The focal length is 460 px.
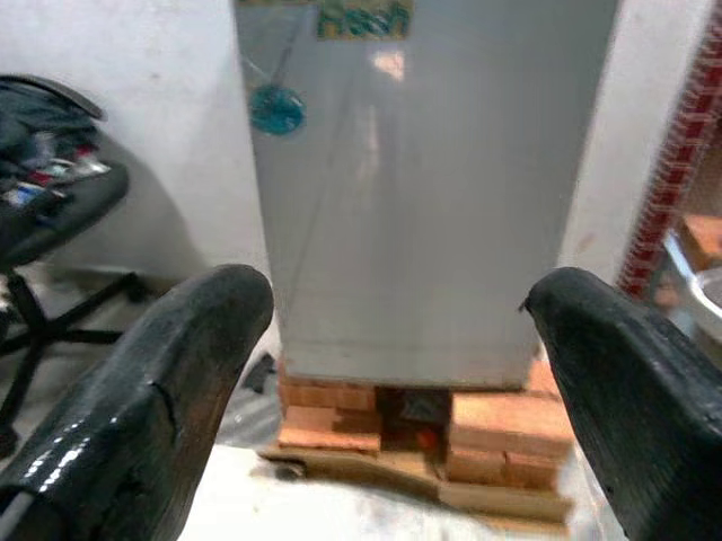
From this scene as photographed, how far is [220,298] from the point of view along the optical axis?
0.270ft

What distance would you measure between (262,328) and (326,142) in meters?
0.511

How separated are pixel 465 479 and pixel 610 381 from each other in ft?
2.761

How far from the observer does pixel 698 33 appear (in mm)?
836

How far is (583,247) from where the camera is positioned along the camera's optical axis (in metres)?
1.078

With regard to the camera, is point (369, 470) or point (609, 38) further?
point (369, 470)

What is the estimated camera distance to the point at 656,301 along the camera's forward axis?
108.3cm

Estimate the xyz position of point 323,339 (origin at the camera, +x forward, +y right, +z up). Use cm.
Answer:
(76.9, -6.8, -12.5)

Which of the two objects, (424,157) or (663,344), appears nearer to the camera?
(663,344)

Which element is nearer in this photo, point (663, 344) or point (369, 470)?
point (663, 344)

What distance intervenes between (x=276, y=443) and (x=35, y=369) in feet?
1.982

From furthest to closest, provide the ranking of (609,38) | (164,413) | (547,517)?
(547,517) > (609,38) > (164,413)

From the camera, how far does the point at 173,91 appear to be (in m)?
1.044

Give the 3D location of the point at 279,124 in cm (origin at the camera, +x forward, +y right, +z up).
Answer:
(57.5, -10.7, 17.9)

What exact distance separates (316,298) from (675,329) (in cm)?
66.7

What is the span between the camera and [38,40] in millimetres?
1036

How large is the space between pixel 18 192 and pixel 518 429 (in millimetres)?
1002

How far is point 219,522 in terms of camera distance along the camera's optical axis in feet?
2.670

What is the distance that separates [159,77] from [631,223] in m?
1.122

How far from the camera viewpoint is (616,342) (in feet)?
0.238

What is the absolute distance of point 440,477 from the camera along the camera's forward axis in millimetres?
845

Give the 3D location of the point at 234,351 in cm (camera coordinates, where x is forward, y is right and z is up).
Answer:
(8.4, -2.4, -1.6)

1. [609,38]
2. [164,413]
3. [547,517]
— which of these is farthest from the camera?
[547,517]
